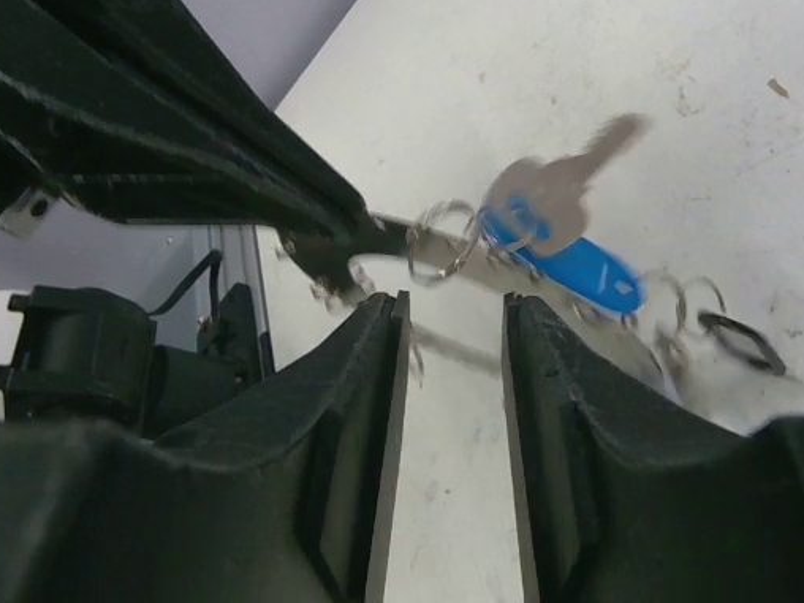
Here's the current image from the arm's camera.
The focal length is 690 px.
Tell me the distance from the viewpoint to the blue tag located at <587, 269>.
1. 735 millimeters 2. 361 millimeters 3. 87 millimeters 4. 177 millimeters
4. 177 millimeters

Estimate how much forward motion is left before the fingertips come level with the key located at <535, 195>.
1. 10 millimeters 2. 35 millimeters 3. 65 millimeters 4. 19 millimeters
2. 35 millimeters

Relative to the TCP, is the blue tag located at <587, 269> off to the right?
1. Yes 2. No
1. Yes

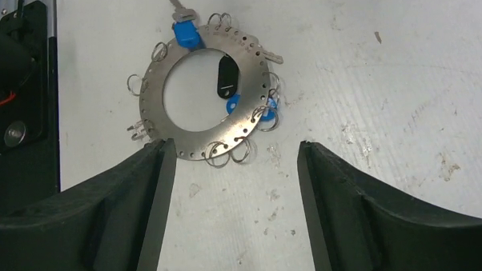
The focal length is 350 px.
Tell me the distance from the viewpoint to the clamped key located at <184, 14>.
1. 386 millimeters 2. 1854 millimeters 3. 846 millimeters 4. 176 millimeters
1. 386 millimeters

Relative to the TCP, is the clamped key located at <184, 14> off to the right?
1. No 2. Yes
1. No

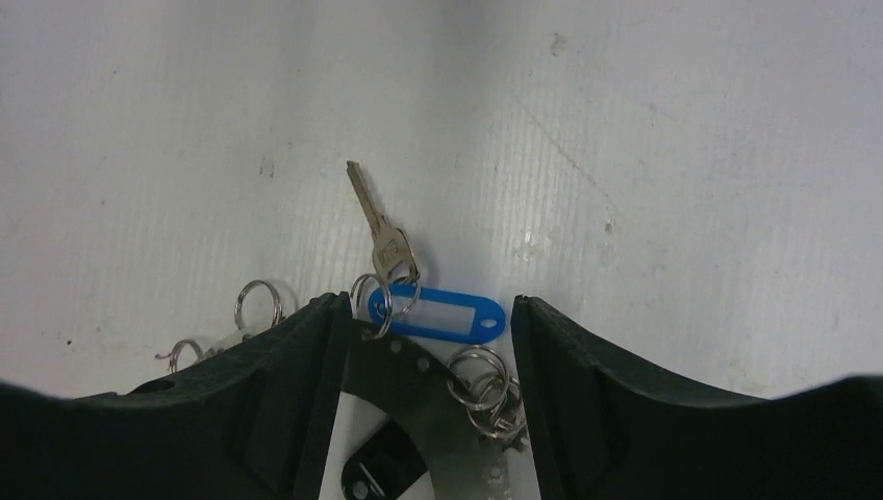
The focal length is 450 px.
Tell me the distance from the viewpoint to the key located at <394, 254>.
1. 167 millimeters 2. 71 millimeters 3. 255 millimeters 4. 109 millimeters
1. 167 millimeters

Relative to the TCP, is the key located at <394, 254> off to the right?
1. No 2. Yes
1. No

